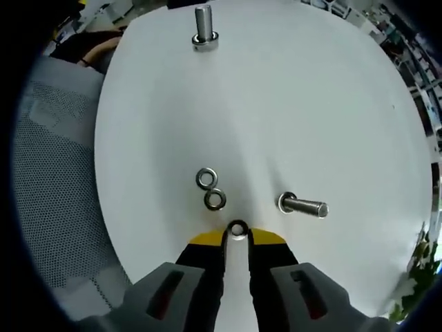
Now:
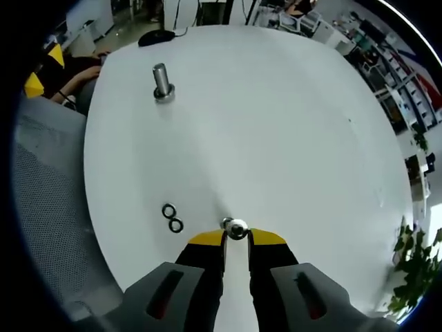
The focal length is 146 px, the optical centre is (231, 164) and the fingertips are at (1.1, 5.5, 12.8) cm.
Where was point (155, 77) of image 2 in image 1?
[196, 19]
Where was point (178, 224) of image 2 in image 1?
[218, 198]
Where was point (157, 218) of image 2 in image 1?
[178, 196]
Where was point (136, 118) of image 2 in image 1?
[168, 67]
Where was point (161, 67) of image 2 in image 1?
[206, 7]
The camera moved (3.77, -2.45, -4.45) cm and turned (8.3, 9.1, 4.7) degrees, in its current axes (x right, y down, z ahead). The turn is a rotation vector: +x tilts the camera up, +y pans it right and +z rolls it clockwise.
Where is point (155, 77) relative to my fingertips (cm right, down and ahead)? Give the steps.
Match in image 1: (196, 19)
Lens distortion: too large to triangulate
Estimated depth: about 16.0 cm
Right of the camera: about -10.8 cm
Down from the camera: about -12.4 cm
From the fingertips = (right, down, depth) - fingertips = (-10.8, -12.4, 16.0) - (1.1, 5.5, 12.8) = (-11.9, -17.9, 3.2) cm
Would the fingertips close on that exact spot? no
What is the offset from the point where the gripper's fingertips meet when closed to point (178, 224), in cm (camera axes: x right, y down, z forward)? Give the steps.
Match in image 1: (218, 198)
Lens distortion: too large to triangulate
Estimated depth: about 16.2 cm
Right of the camera: about -6.5 cm
Down from the camera: about 7.4 cm
From the fingertips = (right, down, depth) - fingertips = (-6.5, 7.4, 16.2) - (1.1, 5.5, 12.8) = (-7.6, 1.9, 3.4) cm
Would the fingertips close on that exact spot? no
